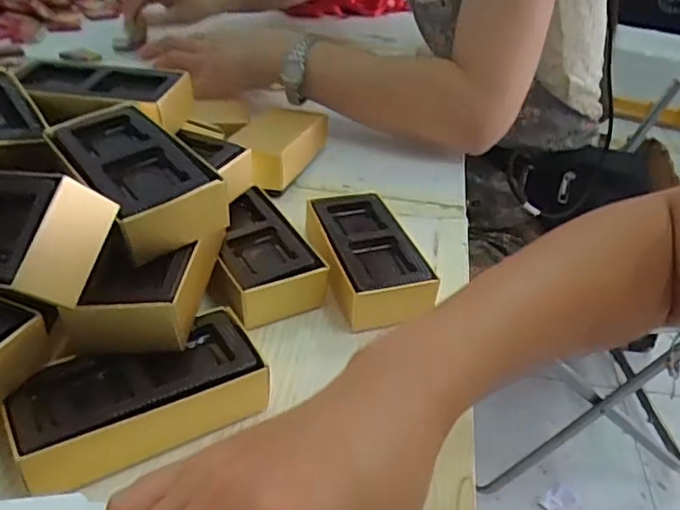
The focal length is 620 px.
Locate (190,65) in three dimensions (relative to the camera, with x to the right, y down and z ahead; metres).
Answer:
(-0.157, -0.200, 0.665)

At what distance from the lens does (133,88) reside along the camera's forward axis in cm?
44.1

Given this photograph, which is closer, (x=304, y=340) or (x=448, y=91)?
(x=304, y=340)

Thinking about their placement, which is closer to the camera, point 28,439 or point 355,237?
point 28,439

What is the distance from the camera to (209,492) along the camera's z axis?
0.585ft

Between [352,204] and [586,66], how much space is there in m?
0.398

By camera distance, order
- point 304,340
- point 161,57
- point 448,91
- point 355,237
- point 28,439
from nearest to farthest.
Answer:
1. point 28,439
2. point 304,340
3. point 355,237
4. point 448,91
5. point 161,57

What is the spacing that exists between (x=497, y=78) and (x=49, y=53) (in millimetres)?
527

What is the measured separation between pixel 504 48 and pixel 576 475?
2.688 ft

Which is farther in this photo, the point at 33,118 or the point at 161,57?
the point at 161,57

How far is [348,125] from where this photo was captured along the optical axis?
1.978ft

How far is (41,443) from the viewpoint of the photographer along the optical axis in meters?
0.275

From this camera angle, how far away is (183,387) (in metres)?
0.300

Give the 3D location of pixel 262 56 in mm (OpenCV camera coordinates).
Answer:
(-79, -202, 637)

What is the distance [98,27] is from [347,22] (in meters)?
0.370

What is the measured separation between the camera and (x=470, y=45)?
648mm

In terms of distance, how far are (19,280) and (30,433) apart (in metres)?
0.067

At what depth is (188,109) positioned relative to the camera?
466mm

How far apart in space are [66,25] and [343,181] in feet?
1.835

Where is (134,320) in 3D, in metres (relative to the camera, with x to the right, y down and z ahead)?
(-0.098, 0.031, 0.303)

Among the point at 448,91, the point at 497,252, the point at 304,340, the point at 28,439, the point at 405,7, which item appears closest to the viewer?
the point at 28,439

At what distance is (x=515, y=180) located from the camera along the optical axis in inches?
30.08

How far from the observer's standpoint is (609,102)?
0.762 meters
